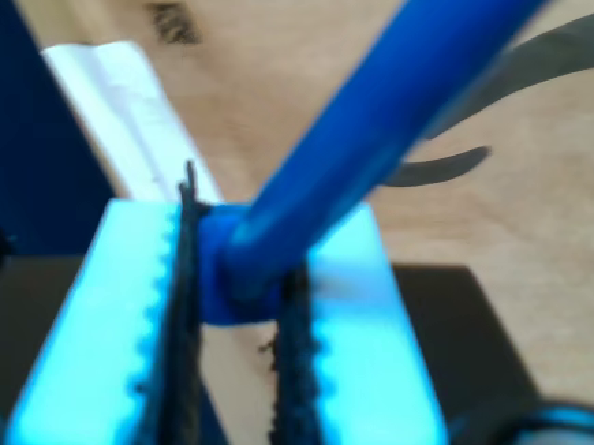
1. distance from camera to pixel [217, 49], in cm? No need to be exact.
32cm.
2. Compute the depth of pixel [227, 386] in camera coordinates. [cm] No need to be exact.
48cm.
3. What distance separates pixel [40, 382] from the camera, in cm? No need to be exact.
7cm.
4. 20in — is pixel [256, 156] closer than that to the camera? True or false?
True.
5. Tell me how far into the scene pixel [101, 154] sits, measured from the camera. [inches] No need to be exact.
15in.
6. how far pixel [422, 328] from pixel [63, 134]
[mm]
365mm.
